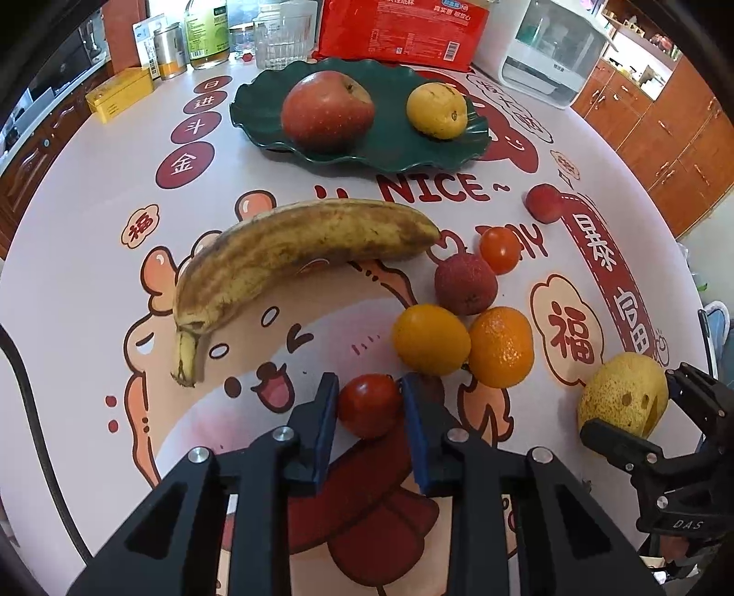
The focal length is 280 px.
what depth is the spot at <131, 350> at
11.7 centimeters
distance camera the red lychee-like fruit at <465, 283>
13.1 centimeters
Estimate how far from the lens the red apple at <328, 109> is.
14.2 centimeters
